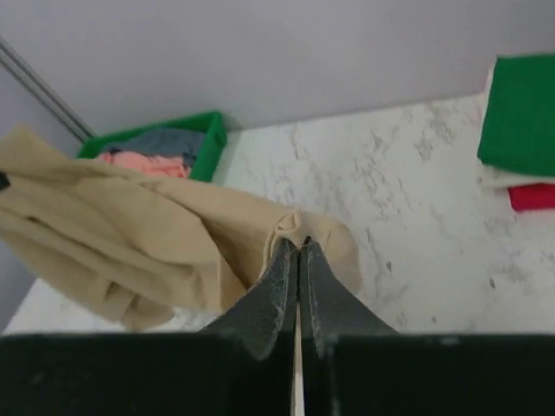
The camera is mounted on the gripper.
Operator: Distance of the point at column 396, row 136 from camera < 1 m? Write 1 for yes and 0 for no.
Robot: 1
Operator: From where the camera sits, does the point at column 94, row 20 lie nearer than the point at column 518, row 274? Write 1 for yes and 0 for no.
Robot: 0
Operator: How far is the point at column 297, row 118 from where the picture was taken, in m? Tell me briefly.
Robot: Roughly 0.859 m.
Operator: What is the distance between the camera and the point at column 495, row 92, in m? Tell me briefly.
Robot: About 0.565 m from the camera.
